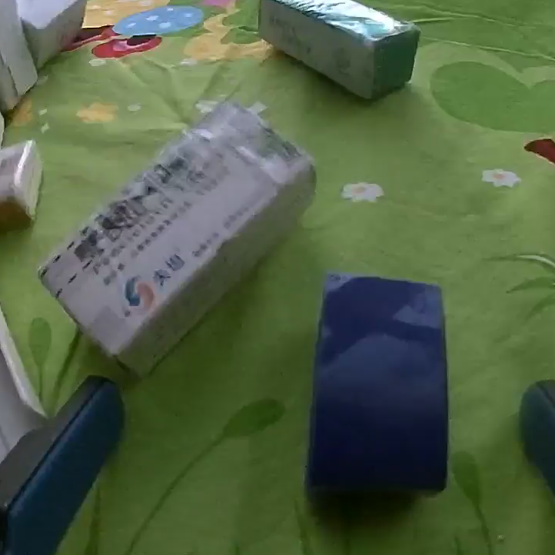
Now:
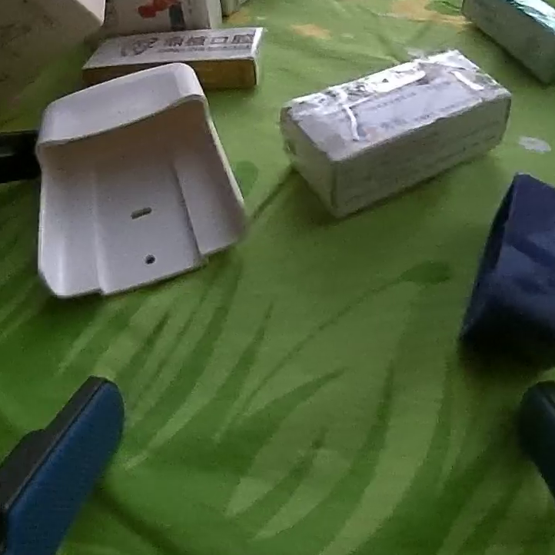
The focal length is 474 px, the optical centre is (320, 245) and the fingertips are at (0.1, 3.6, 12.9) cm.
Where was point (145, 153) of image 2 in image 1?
out of view
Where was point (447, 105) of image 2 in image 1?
[232, 214]
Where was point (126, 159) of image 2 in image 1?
out of view
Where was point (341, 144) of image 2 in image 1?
[114, 324]
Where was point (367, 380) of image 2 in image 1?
out of view
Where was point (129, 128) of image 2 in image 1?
out of view
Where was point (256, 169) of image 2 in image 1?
[48, 326]
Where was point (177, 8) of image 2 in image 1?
out of view
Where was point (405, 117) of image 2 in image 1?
[181, 252]
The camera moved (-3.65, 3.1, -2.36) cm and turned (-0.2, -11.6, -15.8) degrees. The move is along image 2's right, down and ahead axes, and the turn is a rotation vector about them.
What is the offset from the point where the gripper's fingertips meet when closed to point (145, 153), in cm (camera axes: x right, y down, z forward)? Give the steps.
In image 1: out of view, so can't triangulate
Depth: about 15.4 cm
Right of the camera: about -6.1 cm
Down from the camera: about -3.2 cm
Offset = (right, down, depth) - fingertips = (-6.1, -3.2, 15.4) - (0.1, 3.6, 12.9) = (-6.2, -6.8, 2.5) cm
Would the fingertips close on that exact spot? no
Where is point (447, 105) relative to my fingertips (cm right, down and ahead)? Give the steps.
In image 1: (232, 214)
Lens distortion: too large to triangulate
Depth: about 14.4 cm
Right of the camera: about 4.1 cm
Down from the camera: about -4.5 cm
Offset = (right, down, depth) - fingertips = (4.1, -4.5, 14.4) - (0.1, 3.6, 12.9) = (4.0, -8.1, 1.5) cm
Would the fingertips close on that exact spot? no
